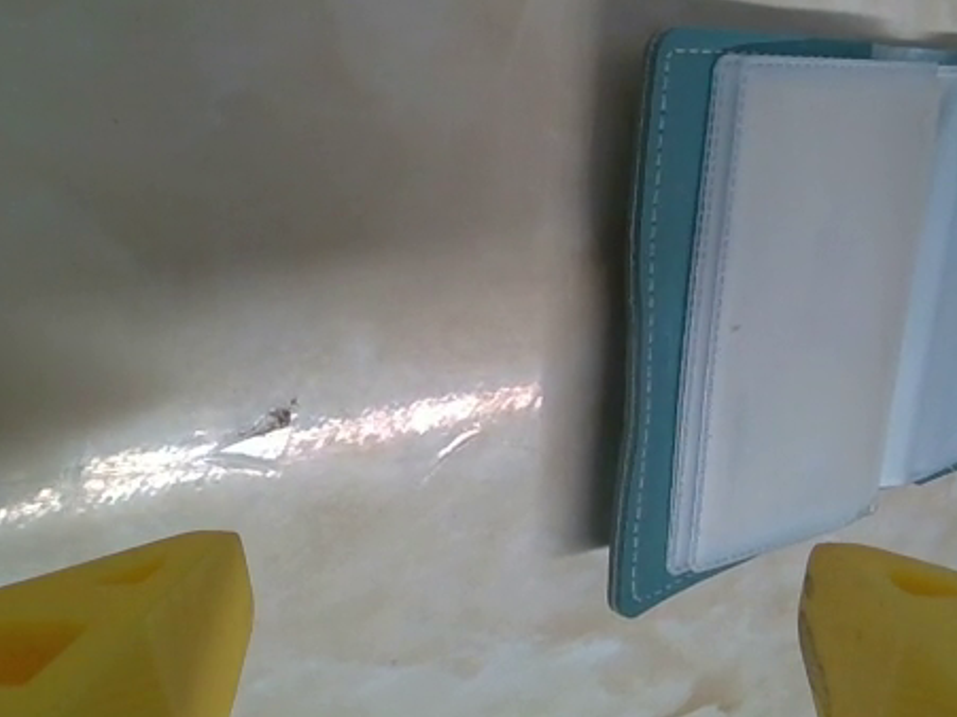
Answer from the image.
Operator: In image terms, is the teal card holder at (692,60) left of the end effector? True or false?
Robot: false
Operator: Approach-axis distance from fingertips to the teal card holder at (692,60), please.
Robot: 6.4cm ahead.
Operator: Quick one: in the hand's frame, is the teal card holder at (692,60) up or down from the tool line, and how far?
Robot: Around 4.4cm up, I think.
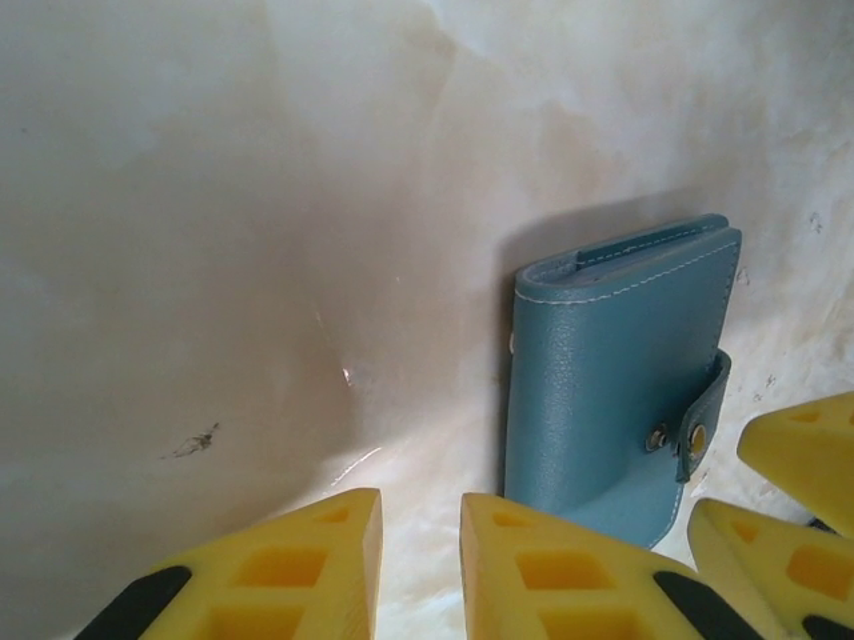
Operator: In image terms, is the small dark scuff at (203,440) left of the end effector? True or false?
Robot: true
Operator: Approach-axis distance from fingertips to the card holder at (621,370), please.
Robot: 3.1cm ahead.
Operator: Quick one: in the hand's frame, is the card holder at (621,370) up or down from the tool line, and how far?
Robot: Around 1.2cm up, I think.
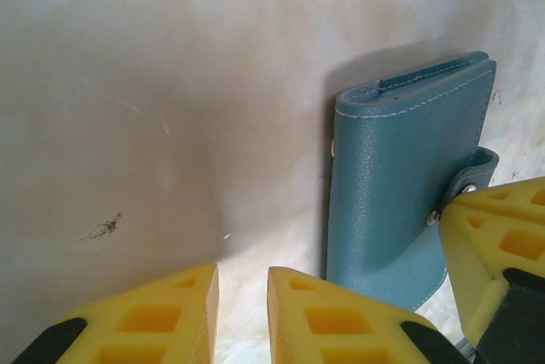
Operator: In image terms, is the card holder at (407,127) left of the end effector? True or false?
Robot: false
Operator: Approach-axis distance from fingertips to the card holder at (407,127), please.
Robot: 2.5cm ahead.
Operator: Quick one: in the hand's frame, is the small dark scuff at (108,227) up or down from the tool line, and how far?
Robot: Around 2.3cm up, I think.
